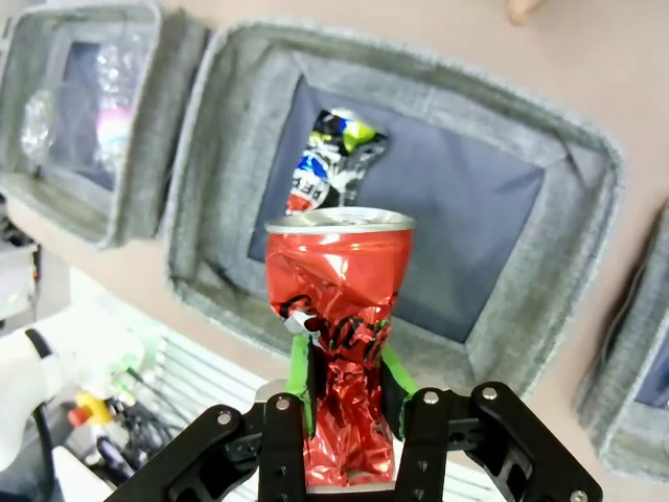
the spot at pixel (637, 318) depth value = 22.4 cm
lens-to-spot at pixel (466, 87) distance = 22.2 cm
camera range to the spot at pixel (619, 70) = 21.9 cm
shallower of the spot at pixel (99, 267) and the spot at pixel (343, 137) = the spot at pixel (343, 137)
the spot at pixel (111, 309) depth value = 57.3 cm
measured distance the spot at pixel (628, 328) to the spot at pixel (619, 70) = 20.8 cm
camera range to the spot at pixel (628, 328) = 23.2 cm
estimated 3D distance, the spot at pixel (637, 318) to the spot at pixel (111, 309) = 70.1 cm
